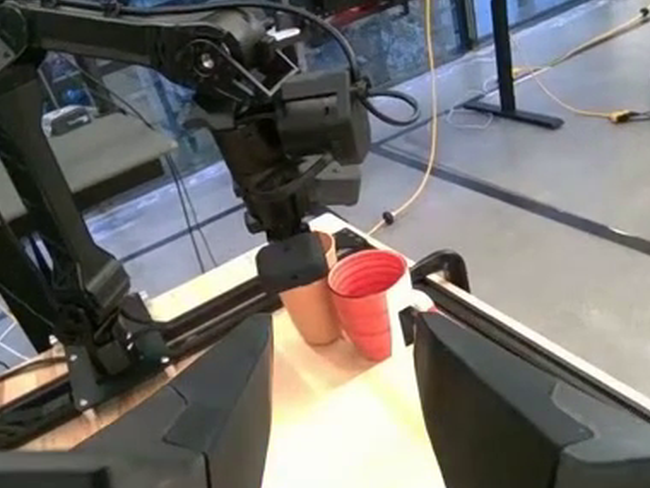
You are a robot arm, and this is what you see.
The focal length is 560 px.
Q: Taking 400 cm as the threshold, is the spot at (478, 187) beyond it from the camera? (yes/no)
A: no
